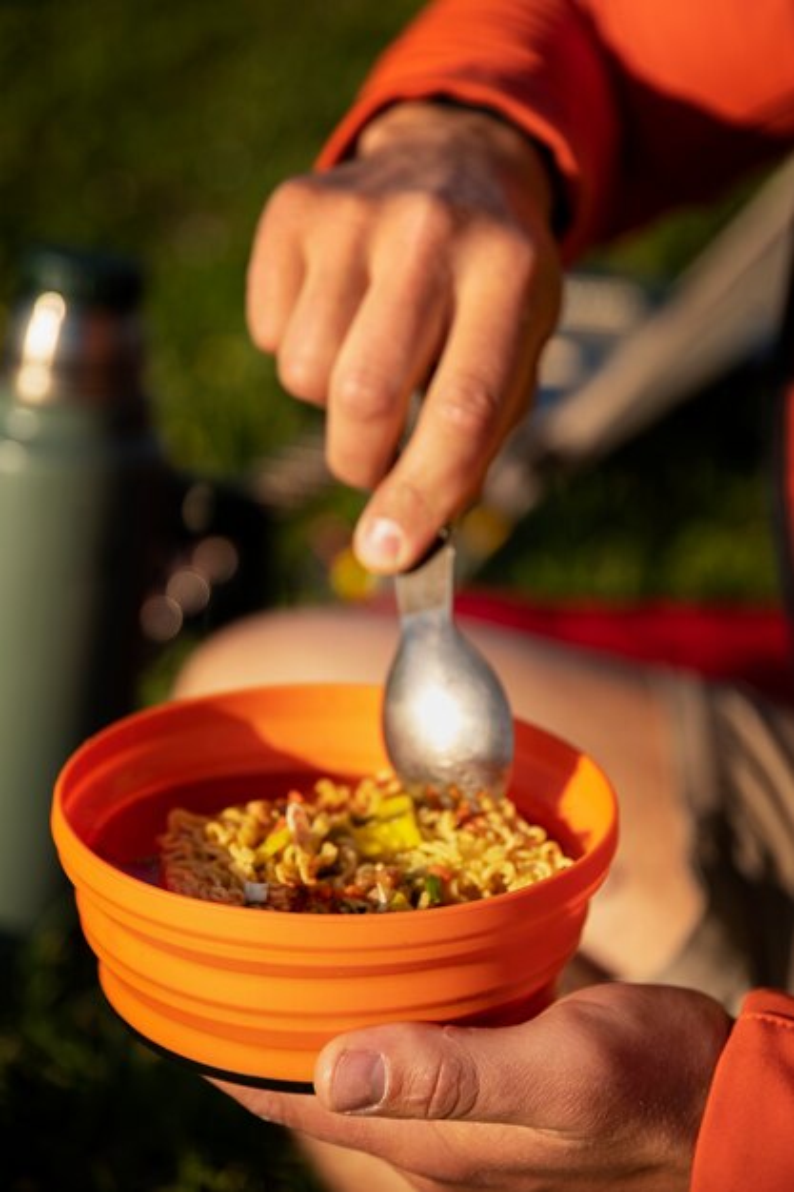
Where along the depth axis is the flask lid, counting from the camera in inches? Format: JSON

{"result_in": 42}

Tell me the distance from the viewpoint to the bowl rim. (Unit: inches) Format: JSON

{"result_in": 26}

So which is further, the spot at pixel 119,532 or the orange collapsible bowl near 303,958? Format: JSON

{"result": "spot at pixel 119,532"}

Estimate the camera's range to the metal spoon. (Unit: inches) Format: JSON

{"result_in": 31}

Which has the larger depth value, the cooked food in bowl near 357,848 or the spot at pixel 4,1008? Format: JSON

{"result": "spot at pixel 4,1008"}

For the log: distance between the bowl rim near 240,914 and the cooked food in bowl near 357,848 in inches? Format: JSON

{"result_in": 4}

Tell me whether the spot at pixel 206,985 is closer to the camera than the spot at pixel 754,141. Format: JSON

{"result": true}

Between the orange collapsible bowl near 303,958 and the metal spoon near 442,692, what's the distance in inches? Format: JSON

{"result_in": 6}

